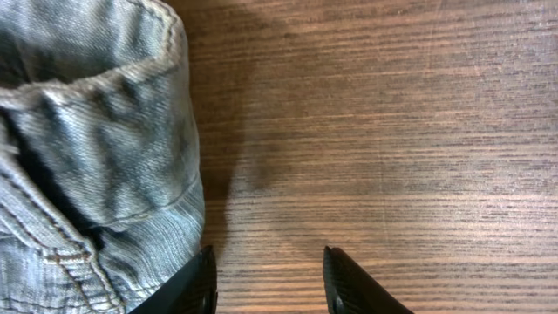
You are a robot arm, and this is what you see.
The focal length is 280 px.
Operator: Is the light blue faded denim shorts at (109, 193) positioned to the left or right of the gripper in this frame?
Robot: I'm going with left.
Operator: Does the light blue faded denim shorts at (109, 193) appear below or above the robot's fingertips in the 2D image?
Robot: The light blue faded denim shorts at (109, 193) appears above the robot's fingertips in the 2D image.
